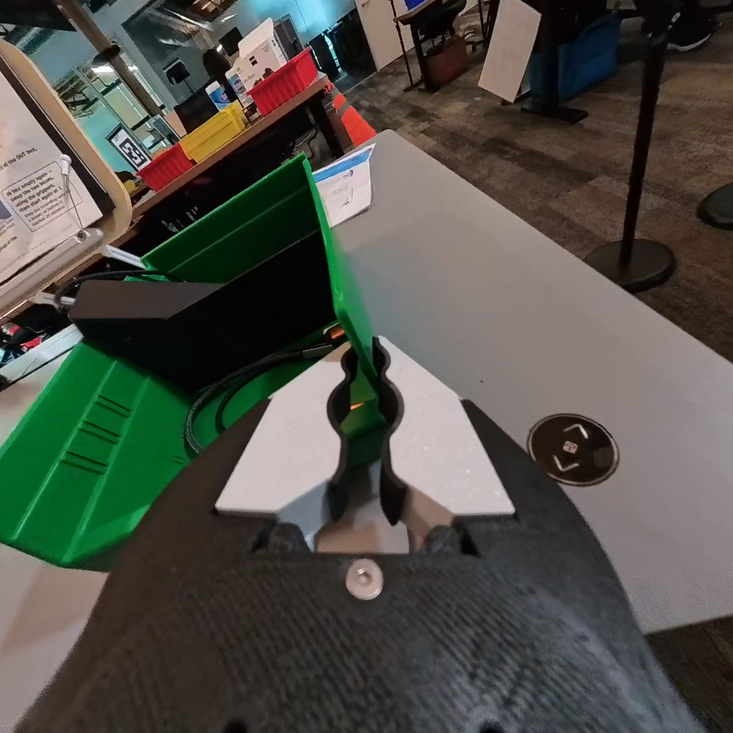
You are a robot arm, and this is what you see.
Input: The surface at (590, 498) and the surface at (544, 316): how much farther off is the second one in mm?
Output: 63 millimeters farther.
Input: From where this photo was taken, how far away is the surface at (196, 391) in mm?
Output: I'd estimate 289 millimeters.
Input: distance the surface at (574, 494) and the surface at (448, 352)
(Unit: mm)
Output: Looks like 105 millimeters.
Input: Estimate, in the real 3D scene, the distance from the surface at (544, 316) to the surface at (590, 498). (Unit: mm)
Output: Looks like 108 millimeters.
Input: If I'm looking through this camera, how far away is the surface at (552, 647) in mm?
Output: Somewhere near 43 millimeters.
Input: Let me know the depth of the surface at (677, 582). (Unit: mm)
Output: I'd estimate 105 millimeters.
